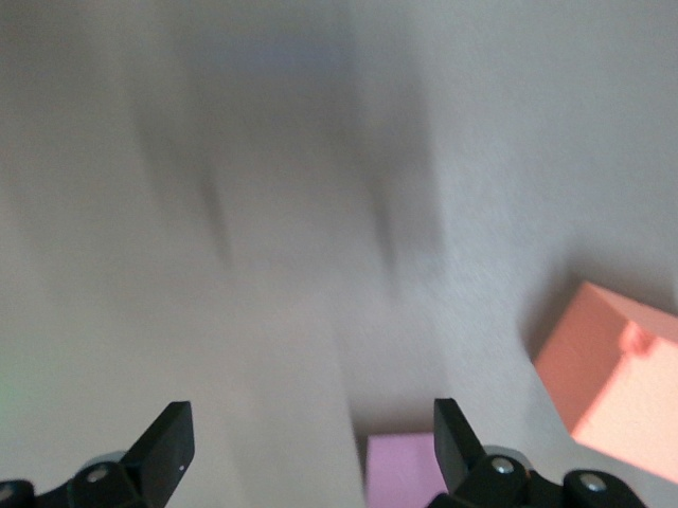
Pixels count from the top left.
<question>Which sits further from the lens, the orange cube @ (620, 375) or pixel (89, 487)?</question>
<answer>the orange cube @ (620, 375)</answer>
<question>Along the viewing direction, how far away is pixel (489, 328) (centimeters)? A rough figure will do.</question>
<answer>about 24 cm</answer>
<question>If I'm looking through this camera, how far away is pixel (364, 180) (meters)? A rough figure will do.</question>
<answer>about 0.23 m</answer>
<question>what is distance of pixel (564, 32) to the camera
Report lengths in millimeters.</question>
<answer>about 194 mm</answer>
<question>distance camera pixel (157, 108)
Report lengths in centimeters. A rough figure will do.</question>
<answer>about 23 cm</answer>
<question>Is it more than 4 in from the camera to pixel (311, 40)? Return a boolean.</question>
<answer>true</answer>
